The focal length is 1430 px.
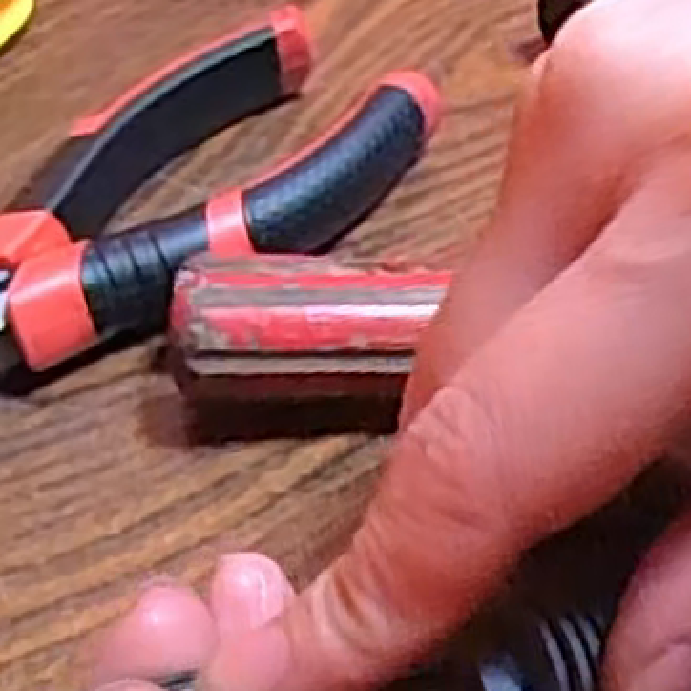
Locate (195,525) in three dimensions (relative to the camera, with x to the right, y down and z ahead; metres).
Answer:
(-0.024, 0.029, 0.229)

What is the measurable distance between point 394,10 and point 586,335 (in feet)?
0.669

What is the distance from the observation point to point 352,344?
231mm

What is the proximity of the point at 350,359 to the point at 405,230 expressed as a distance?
0.052 metres

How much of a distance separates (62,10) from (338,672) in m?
0.222

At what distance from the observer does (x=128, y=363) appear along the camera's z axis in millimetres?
255

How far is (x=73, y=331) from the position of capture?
0.246 meters

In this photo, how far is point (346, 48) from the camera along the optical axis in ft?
1.041

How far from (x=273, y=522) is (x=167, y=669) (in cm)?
7.4

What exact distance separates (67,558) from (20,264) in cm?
5.6

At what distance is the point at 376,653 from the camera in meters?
0.146

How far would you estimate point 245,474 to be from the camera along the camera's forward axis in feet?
0.776

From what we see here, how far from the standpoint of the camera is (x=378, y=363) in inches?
9.14

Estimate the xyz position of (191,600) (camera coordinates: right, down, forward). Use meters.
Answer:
(-0.018, 0.029, 0.163)

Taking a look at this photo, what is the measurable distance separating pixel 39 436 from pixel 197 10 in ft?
0.409

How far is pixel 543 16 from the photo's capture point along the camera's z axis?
1.017ft

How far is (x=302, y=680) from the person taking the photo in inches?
5.83

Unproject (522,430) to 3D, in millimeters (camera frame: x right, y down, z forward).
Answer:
(17, 8, 137)
